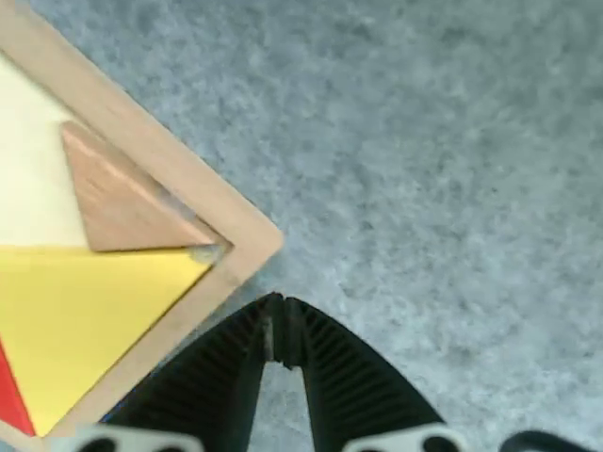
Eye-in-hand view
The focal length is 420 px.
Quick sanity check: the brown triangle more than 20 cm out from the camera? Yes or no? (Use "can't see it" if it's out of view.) No.
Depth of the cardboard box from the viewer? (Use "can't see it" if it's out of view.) can't see it
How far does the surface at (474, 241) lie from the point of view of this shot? Approximately 12.5 cm.
